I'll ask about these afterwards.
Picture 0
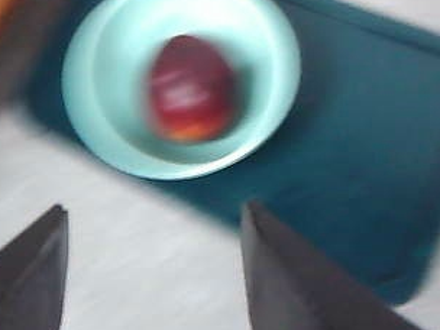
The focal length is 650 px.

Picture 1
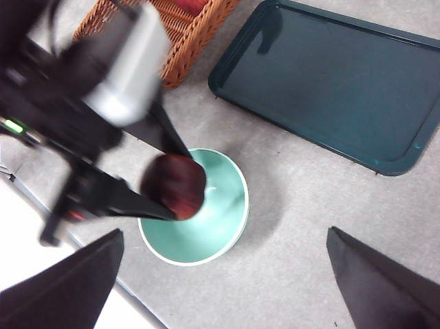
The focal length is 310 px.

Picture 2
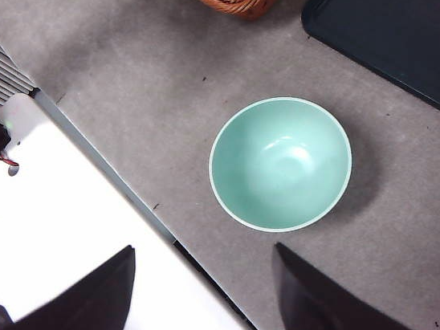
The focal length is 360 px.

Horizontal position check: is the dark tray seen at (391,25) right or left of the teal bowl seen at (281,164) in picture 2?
right
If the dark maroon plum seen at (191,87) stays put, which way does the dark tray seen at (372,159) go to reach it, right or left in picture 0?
left
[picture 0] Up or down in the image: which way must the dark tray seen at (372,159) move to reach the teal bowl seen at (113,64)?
up
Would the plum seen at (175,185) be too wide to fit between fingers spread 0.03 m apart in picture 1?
Yep
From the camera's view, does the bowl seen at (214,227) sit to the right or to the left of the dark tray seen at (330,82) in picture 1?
left
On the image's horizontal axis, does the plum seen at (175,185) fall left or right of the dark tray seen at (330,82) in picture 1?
left
